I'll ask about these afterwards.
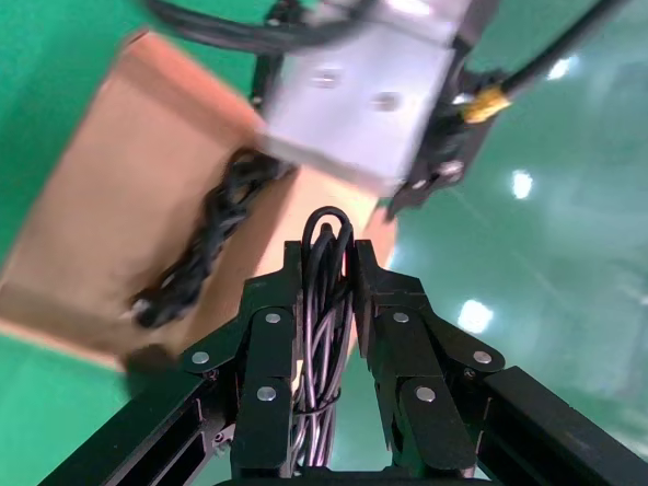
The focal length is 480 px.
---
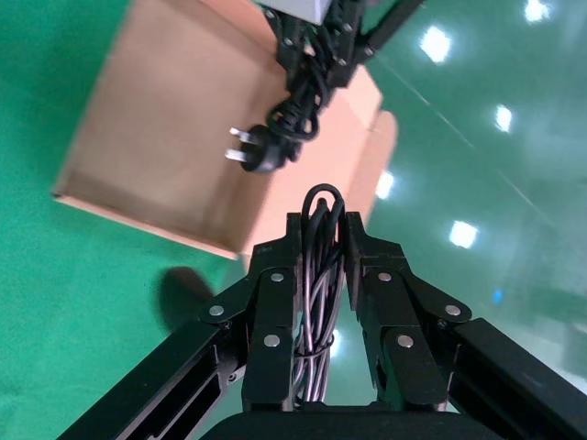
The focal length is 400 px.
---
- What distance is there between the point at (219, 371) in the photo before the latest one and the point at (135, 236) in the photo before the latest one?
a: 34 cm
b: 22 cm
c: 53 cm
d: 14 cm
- a
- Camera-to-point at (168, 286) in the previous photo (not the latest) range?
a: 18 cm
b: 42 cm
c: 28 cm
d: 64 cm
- b
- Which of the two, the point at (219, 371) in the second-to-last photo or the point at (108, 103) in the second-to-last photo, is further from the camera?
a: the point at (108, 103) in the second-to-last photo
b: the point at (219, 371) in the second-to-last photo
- a
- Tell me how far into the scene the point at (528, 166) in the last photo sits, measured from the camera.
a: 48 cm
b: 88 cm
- b
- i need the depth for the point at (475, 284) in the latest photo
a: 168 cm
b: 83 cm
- b
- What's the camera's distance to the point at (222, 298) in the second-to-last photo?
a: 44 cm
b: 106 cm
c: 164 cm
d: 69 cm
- a
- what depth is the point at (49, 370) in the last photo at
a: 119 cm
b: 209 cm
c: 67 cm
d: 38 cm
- d
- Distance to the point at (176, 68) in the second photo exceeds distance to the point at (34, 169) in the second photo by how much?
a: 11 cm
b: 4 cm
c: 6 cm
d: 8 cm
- c
